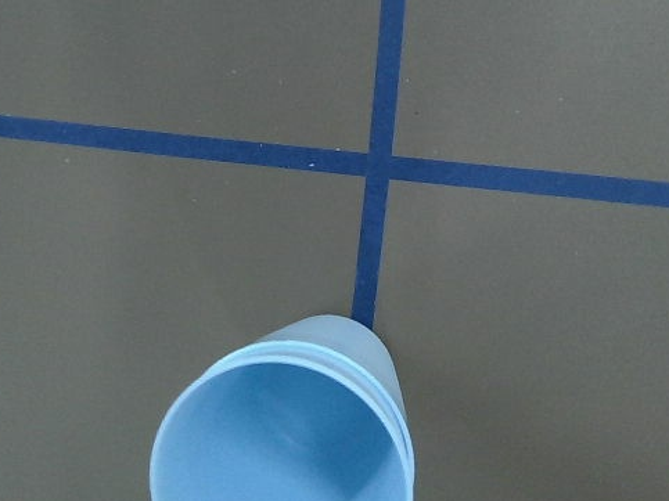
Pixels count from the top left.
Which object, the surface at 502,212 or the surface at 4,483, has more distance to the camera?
The surface at 4,483.

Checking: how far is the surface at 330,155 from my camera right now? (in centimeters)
27.2 centimetres.

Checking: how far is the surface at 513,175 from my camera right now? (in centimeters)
26.2 centimetres.

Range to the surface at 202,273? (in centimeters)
28.6 centimetres.

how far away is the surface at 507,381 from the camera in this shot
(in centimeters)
27.4 centimetres.

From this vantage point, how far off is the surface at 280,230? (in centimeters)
27.9 centimetres.

